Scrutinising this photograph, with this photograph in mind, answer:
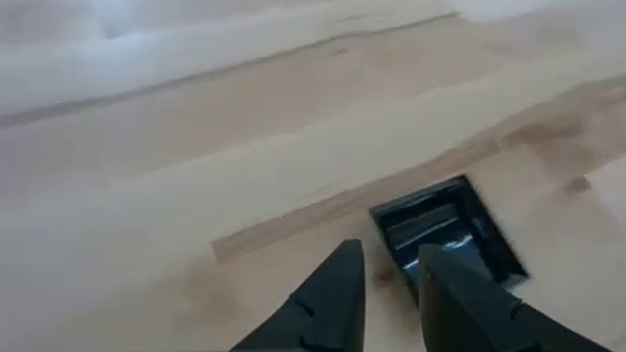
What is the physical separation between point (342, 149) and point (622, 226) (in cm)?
17.5

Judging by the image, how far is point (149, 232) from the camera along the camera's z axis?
0.21m

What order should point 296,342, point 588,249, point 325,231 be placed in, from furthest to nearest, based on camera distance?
point 588,249, point 325,231, point 296,342

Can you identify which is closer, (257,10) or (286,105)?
(286,105)

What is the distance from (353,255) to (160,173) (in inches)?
6.11

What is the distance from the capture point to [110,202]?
217 mm

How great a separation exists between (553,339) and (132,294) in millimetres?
178

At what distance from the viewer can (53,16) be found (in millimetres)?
263

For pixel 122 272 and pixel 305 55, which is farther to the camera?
pixel 305 55

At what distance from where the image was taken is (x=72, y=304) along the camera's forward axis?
0.19 meters

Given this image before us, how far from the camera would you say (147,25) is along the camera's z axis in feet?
0.89

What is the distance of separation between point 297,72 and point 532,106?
15.7cm

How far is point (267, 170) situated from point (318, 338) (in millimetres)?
179

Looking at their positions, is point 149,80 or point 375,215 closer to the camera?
point 375,215

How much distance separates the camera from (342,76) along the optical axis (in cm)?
27.9

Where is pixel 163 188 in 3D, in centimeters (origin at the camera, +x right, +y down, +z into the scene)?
(-7.0, 0.6, 22.5)

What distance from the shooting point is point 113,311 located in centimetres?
19.4

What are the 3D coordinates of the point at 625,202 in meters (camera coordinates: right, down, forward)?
(0.194, 0.016, 0.271)

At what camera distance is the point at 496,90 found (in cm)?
29.7

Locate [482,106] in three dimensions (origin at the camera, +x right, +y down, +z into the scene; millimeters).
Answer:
(109, -44, 289)

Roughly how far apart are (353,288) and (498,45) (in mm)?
293

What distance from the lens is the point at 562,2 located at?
361 mm

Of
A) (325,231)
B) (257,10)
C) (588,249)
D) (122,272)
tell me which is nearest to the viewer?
(122,272)
